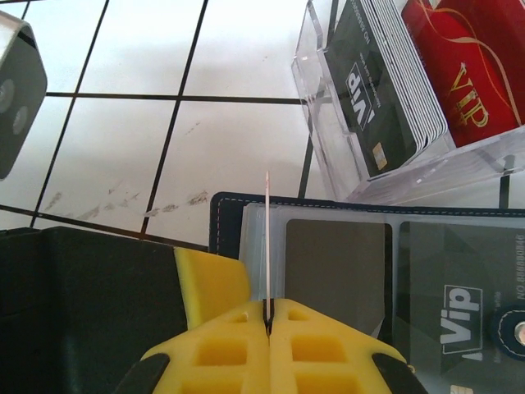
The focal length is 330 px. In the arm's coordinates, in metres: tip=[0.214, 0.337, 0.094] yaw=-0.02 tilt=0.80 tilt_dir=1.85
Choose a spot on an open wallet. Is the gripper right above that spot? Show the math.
Open wallet: pixel (336, 263)
Going straight down, the gripper lands at: (316, 309)
Offset right in the picture ≈ 0.015 m
Offset up in the picture ≈ 0.020 m
Picture right, in the arm's axes = (cos(yaw), sin(yaw)) = (cos(-0.02), sin(-0.02)) = (1.000, -0.020)
Picture up, in the arm's axes = (-sin(yaw), cos(yaw)) = (0.020, 1.000)
Move = offset right × picture right + offset up × picture up = 0.015 × (1.000, -0.020) + 0.020 × (0.020, 1.000) = (0.015, 0.020) m
Target = tip + move = (0.214, 0.337) + (0.015, 0.020) = (0.229, 0.357) m
Distance to move = √(0.015² + 0.020²) = 0.025 m
Lined up (within 0.02 m)? 0.025 ≥ 0.02, so no
